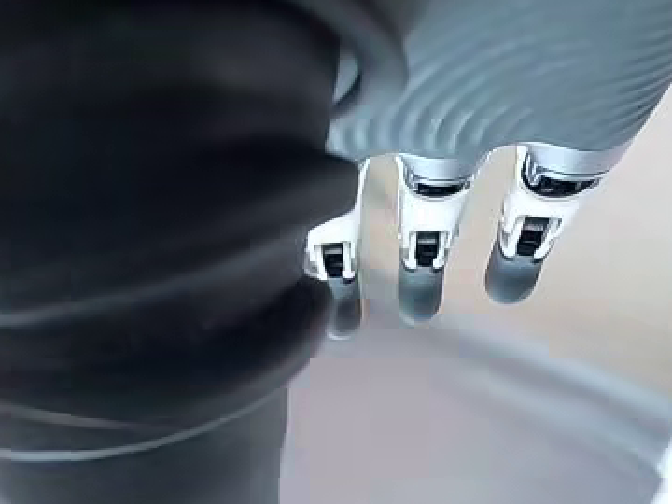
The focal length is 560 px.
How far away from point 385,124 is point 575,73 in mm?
26

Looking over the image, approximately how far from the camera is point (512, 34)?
73mm

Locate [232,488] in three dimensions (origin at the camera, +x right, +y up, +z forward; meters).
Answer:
(-0.013, -0.029, 0.066)

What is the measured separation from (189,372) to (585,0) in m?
0.061

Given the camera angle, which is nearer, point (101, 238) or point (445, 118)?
point (101, 238)

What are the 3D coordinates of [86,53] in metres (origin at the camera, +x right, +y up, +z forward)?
(-0.019, 0.015, 0.048)

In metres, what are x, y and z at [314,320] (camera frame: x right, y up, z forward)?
(-0.003, -0.008, 0.068)

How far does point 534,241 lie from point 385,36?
110 mm

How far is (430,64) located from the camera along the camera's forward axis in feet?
0.249

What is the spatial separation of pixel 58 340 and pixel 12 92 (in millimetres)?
24

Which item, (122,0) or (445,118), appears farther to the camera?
(445,118)

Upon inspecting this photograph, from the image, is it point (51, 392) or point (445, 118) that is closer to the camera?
point (51, 392)

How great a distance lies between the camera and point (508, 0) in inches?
2.70

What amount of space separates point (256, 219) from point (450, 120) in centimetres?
4.2

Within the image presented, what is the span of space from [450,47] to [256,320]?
0.135 ft

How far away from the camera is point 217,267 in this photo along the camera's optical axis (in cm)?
5.7

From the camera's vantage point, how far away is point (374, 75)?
71mm

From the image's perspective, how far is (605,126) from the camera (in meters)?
0.091

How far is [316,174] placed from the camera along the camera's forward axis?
0.061m

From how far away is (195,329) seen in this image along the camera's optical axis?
0.200ft

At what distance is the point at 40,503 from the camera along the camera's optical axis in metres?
0.061
